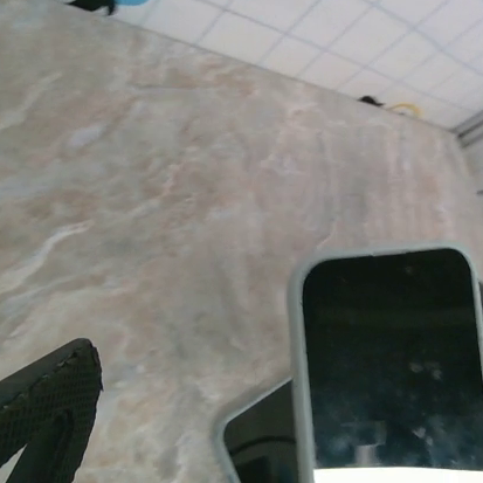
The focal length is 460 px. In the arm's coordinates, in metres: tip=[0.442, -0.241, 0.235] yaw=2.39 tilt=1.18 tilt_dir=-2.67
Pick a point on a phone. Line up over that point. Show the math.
Phone: pixel (394, 395)
Spot straight below the gripper: (45, 446)
Offset right in the image ≈ 0.065 m
Offset up in the image ≈ 0.006 m
Image right, in the arm's axes = (cos(yaw), sin(yaw)) = (cos(2.39), sin(2.39)) = (-0.731, 0.683)
Image up, in the arm's axes = (-sin(yaw), cos(yaw)) = (-0.683, -0.731)
Move = offset right × image right + offset up × image up = 0.065 × (-0.731, 0.683) + 0.006 × (-0.683, -0.731) = (-0.052, 0.040) m
Goal = tip + move = (0.442, -0.241) + (-0.052, 0.040) = (0.390, -0.201) m
Length of the move = √((-0.052)² + 0.040²) = 0.066 m
Lined up to begin with (within 0.02 m)? 0.066 ≥ 0.02, so no
